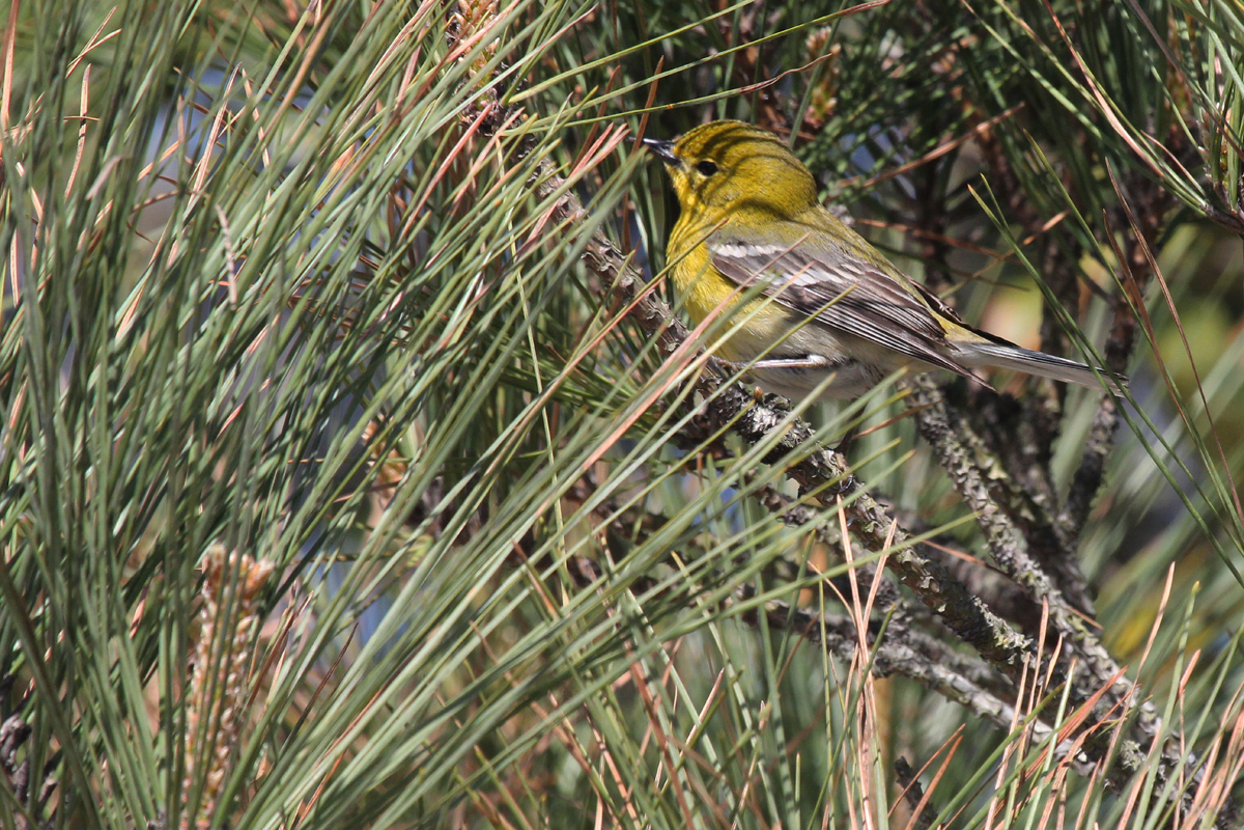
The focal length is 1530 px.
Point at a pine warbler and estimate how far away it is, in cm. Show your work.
Location: (811, 278)
Edges: (647, 143), (1118, 390)
Span in pixels = √((1118 − 647)² + (390 − 143)²) = 532 px
True span ≈ 12.7 cm
Distance = focal length × true span / span in pixels = 1530 × 12.7 / 532 = 36.5 cm
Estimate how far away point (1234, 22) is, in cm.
21.6
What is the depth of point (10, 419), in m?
0.19
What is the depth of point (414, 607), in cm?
19.5
